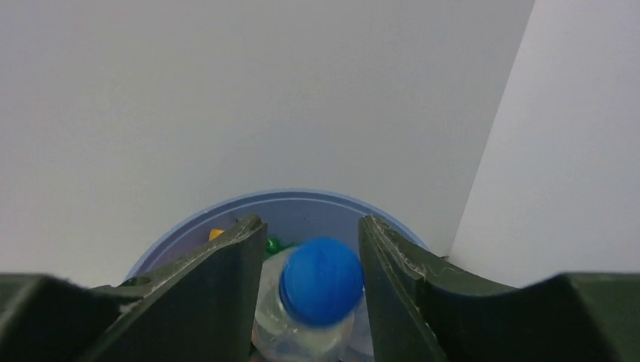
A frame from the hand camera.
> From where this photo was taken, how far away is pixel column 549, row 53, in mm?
about 395 mm
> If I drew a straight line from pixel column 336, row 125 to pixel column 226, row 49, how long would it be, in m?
about 0.158 m
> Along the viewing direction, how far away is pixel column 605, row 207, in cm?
about 35.8 cm
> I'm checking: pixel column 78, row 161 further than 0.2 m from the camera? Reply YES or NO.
YES
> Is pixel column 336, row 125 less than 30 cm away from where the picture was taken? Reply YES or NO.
NO
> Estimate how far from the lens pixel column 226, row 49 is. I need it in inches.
about 13.1 in
